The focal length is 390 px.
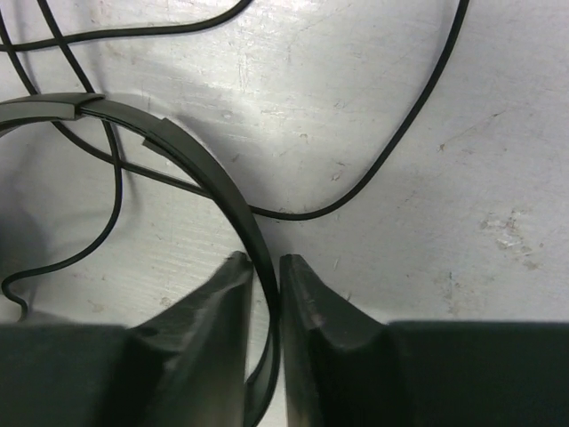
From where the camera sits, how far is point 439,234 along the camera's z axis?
0.142 metres

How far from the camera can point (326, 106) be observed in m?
0.129

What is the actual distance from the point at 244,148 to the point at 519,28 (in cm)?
9.1

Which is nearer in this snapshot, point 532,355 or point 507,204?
point 532,355

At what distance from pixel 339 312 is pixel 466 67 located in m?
0.085

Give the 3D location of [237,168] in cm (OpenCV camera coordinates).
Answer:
(-1.7, -1.7, 14.2)

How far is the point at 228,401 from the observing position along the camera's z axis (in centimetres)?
8.3

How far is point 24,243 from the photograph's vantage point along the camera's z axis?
172 mm

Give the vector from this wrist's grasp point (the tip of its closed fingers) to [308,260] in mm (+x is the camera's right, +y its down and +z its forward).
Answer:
(17, 1, 5)

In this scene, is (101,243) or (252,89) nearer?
(252,89)

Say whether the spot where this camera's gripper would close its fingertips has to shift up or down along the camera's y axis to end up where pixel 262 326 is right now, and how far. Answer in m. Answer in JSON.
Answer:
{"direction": "down", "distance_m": 0.032}

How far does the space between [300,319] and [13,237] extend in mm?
155

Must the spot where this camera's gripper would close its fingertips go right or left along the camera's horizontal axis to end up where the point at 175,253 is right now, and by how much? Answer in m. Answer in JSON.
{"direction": "left", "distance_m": 0.038}

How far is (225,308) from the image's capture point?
8.9cm

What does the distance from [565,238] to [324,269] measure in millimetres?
85

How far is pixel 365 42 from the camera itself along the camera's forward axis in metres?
0.119

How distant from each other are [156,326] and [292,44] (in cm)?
9.3

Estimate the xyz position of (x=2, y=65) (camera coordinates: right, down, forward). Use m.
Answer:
(-0.105, -0.055, 0.138)

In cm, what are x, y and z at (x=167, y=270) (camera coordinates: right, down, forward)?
(-5.1, 2.5, 16.7)

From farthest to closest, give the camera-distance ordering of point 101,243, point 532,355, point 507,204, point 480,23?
point 101,243, point 507,204, point 480,23, point 532,355

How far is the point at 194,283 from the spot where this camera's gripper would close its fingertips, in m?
0.039

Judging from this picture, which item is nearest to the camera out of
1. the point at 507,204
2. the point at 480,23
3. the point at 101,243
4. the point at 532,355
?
the point at 532,355

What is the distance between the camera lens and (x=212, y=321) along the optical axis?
0.079 metres

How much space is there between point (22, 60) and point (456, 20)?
14.8 centimetres

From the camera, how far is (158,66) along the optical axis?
0.428 ft

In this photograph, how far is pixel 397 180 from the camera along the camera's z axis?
13.6 centimetres

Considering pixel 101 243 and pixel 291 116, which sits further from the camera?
pixel 101 243
